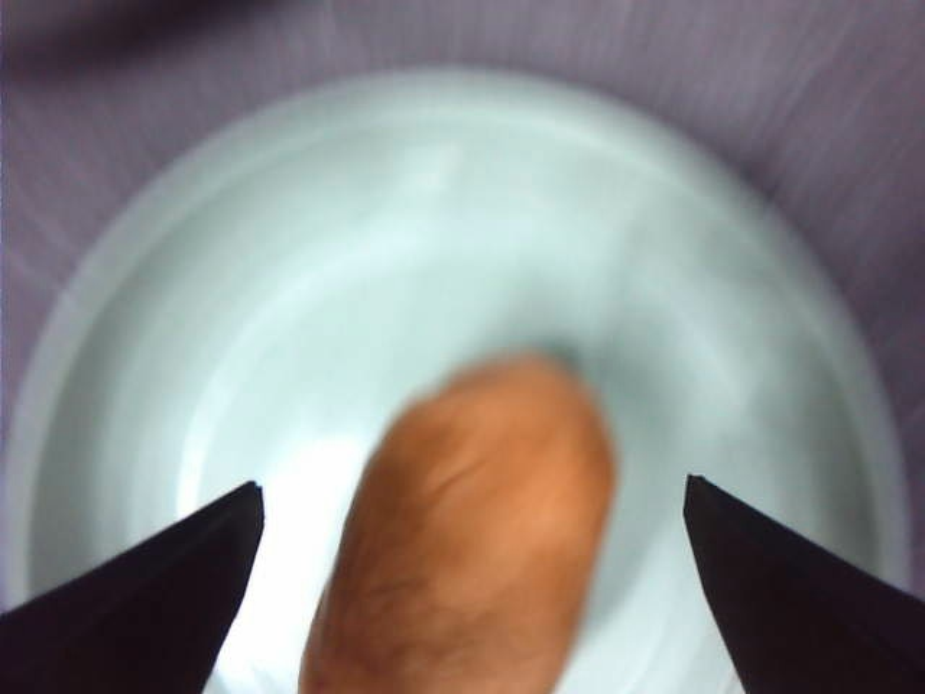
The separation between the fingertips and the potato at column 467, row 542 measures 2 centimetres.
